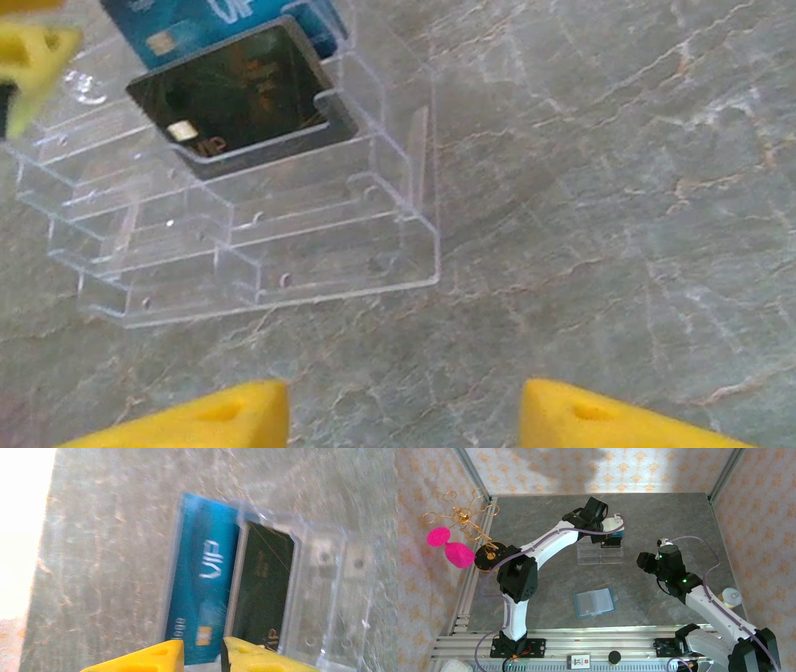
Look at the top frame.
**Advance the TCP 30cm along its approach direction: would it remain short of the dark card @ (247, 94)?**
no

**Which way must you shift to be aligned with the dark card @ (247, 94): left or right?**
left

